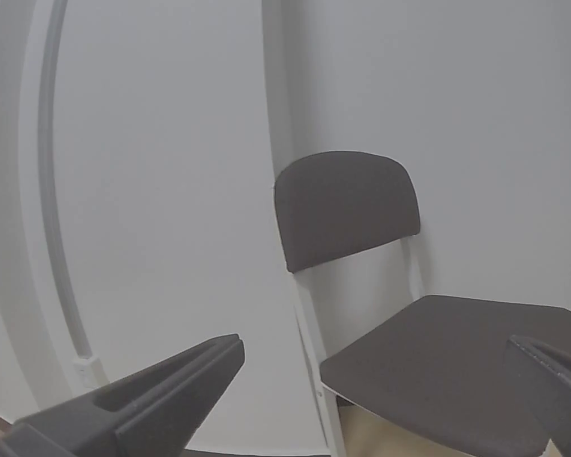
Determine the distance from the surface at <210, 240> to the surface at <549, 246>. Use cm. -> 100
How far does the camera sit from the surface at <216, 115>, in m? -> 0.56
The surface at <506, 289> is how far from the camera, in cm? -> 74
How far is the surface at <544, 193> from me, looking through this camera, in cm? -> 67
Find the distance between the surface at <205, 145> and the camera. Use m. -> 0.58
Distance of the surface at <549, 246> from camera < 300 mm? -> nope
